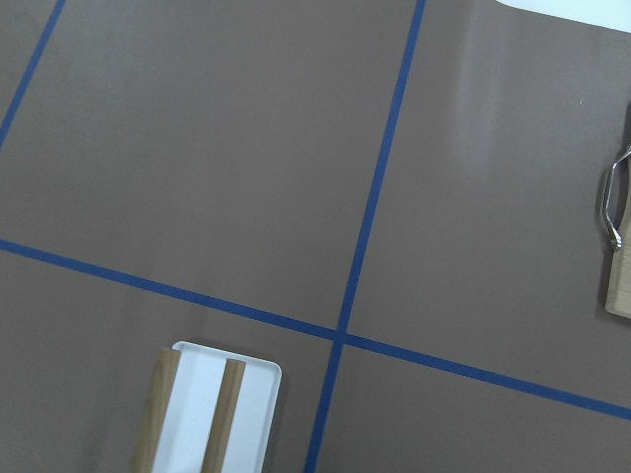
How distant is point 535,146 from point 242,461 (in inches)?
16.70

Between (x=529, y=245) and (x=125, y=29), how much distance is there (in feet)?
1.630

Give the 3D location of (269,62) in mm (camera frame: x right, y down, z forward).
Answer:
(-51, -192, 514)

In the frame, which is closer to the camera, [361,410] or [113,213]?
[361,410]

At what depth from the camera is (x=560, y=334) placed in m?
0.440

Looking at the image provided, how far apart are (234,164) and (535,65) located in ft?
1.125

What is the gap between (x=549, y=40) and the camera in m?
0.513

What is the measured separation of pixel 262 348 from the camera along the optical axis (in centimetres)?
44.5

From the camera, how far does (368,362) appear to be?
17.28 inches

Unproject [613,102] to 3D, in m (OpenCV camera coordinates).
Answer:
(0.317, -0.143, 0.493)

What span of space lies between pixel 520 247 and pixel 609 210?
0.324ft

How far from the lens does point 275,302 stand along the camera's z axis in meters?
0.454

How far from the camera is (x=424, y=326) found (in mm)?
445

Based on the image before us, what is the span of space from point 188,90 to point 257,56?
0.278 ft

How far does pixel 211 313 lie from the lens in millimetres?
453

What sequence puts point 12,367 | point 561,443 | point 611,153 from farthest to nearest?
point 611,153 → point 12,367 → point 561,443

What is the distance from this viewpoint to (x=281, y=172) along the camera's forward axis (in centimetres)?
48.5

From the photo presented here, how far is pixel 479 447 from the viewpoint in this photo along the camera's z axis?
0.419m

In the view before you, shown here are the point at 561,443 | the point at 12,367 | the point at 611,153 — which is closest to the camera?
the point at 561,443

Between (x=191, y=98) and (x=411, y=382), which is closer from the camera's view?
(x=411, y=382)

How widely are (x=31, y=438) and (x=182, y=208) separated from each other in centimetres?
25.7

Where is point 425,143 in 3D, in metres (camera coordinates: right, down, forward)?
(0.115, -0.097, 0.488)
